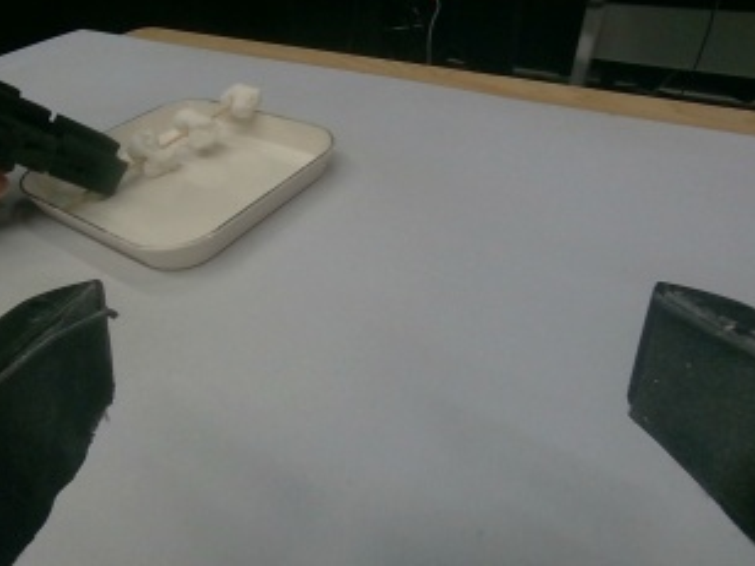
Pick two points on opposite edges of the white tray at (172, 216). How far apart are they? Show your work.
Physical span ≈ 14.4 cm
Edge pixels: (77, 228), (328, 160)
Apparent span = √((328 - 77)² + (228 - 160)²) = 260 px
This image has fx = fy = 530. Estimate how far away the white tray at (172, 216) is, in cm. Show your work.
Depth = focal length · physical span / apparent span = 530 · 14.4 / 260 = 29.4 cm
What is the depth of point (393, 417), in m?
0.191
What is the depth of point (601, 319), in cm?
22.1
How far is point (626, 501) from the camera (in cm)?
16.2
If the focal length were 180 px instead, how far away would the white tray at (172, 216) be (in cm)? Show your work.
Depth = focal length · physical span / apparent span = 180 · 14.4 / 260 = 10.0 cm
